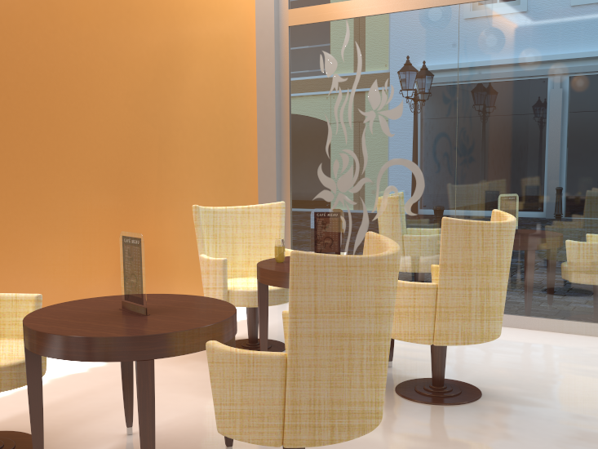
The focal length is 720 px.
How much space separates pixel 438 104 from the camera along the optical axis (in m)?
5.86

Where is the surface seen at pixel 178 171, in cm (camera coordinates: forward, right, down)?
(572, -96, -42)

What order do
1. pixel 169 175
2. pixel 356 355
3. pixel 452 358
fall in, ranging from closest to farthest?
pixel 356 355 → pixel 452 358 → pixel 169 175

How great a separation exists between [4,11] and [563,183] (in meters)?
3.98

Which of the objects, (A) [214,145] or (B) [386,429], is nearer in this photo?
(B) [386,429]

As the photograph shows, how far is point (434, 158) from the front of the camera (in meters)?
5.91

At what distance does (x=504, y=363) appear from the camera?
4.66 metres

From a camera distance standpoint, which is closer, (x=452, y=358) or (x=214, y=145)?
(x=452, y=358)

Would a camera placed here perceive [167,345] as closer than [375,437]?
Yes

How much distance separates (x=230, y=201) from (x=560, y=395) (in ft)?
10.8

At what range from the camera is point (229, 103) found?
628 cm

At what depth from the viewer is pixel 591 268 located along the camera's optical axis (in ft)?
17.6

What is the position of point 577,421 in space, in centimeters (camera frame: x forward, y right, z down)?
(360, 138, 98)

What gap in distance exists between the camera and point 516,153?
558cm

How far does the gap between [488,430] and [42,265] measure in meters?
2.89

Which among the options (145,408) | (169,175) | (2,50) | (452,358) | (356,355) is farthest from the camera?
(169,175)

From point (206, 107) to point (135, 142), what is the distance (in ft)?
3.01

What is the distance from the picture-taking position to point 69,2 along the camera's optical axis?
15.5 feet

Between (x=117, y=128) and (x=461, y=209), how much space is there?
2.73 meters

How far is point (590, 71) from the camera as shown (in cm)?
528

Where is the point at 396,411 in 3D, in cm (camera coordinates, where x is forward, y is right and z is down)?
(376, 51, 97)

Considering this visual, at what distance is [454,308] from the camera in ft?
12.1

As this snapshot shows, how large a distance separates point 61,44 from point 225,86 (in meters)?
1.78
